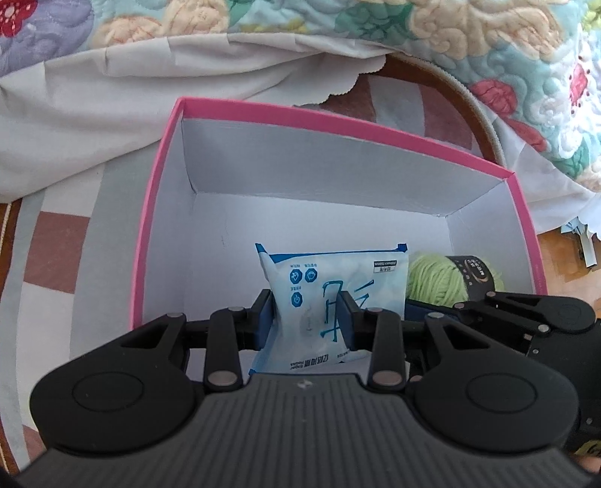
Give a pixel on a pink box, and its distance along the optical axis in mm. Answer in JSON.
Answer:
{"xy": [338, 123], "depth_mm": 162}

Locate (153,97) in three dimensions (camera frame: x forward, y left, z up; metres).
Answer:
(0.188, 0.123, 0.111)

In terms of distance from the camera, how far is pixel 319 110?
0.266 metres

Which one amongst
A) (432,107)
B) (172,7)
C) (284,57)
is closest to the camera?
(172,7)

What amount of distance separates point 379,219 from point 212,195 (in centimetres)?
16.1

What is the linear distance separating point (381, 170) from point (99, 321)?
9.96 inches

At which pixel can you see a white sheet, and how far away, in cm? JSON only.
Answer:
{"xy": [113, 94], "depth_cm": 16.5}

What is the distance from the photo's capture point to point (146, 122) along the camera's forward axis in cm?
19.6

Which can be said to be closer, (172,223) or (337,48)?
(172,223)

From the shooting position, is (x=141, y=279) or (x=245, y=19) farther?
(x=245, y=19)

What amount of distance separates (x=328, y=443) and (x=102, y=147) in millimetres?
258

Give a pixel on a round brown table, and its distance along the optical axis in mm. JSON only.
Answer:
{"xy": [450, 86], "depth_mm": 195}

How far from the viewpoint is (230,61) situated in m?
0.196

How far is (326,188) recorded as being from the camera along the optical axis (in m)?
0.236

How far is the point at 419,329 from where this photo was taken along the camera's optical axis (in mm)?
89

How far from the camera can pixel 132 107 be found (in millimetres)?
181

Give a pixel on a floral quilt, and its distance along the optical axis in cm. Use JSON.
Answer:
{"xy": [450, 38], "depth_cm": 14.1}

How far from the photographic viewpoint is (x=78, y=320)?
16.1 centimetres

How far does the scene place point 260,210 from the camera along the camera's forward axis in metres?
0.242

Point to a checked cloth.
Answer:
(56, 233)

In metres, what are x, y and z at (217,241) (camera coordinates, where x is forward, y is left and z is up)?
(0.221, 0.069, -0.008)

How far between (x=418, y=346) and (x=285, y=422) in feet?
0.206
